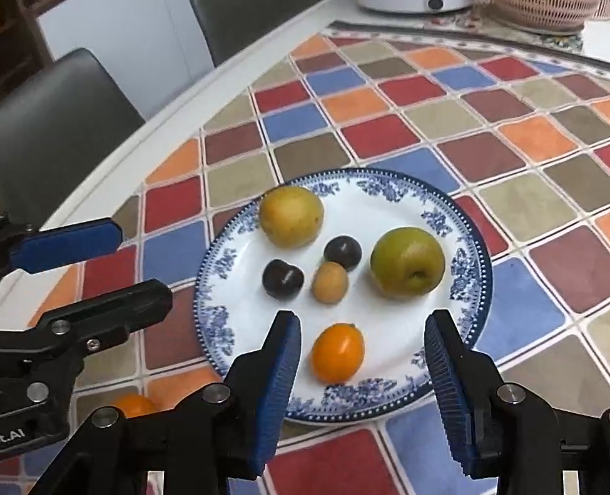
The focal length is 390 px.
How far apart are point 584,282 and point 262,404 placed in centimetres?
26.2

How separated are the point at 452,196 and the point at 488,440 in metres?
0.274

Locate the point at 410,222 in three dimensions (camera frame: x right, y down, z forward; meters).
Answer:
(0.083, -0.019, 0.297)

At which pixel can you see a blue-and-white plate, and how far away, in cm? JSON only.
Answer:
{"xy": [393, 402], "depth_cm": 20.7}

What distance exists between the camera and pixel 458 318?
23.1 cm

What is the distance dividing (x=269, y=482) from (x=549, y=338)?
0.663 ft

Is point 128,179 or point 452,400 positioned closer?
point 452,400

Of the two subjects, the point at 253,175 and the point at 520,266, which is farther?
the point at 253,175

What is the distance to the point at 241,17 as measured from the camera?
2.530ft

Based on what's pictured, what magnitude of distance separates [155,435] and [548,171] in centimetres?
36.7

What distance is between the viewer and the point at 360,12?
0.671 meters

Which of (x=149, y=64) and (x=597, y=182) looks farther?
(x=149, y=64)

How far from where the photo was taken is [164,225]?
1.211ft

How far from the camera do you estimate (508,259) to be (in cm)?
26.2

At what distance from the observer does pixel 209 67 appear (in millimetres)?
1162

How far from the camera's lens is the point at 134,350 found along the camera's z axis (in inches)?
11.17

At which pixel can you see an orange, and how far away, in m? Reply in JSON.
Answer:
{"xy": [336, 352], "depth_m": 0.219}

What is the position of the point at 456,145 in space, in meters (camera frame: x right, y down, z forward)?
(0.149, -0.101, 0.352)

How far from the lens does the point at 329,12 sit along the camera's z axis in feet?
2.314
